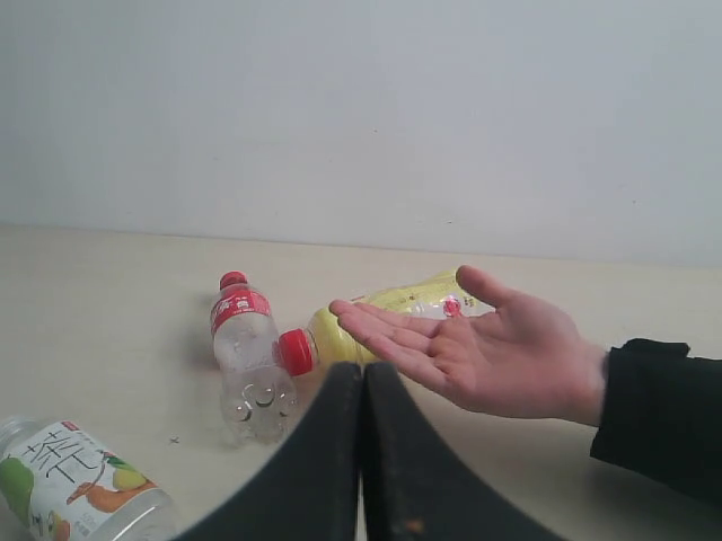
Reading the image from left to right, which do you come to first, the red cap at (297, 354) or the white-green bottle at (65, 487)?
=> the white-green bottle
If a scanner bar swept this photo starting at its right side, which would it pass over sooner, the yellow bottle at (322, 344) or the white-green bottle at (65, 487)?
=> the yellow bottle
